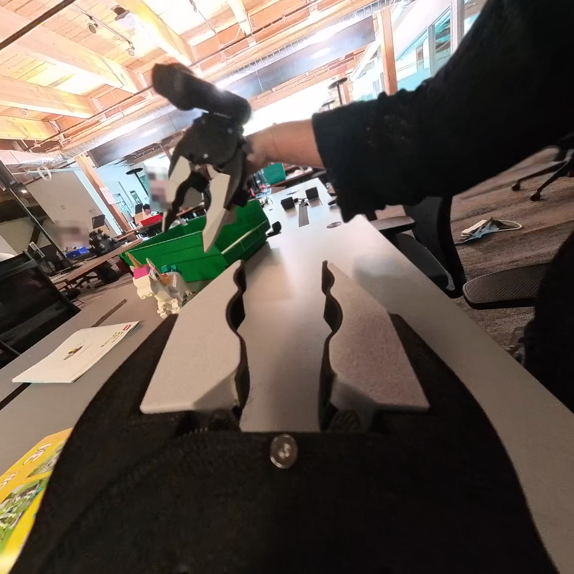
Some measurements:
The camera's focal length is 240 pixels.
What is the distance between the camera and the point at 223,322? Answer in a sentence.
=> It's 8.9 centimetres away.
How far away from the viewer does the point at 220,258 sit? Tell me briefly.
=> Estimated at 45.2 centimetres.
is the camera less than 200 centimetres away from the point at 443,214
=> Yes.
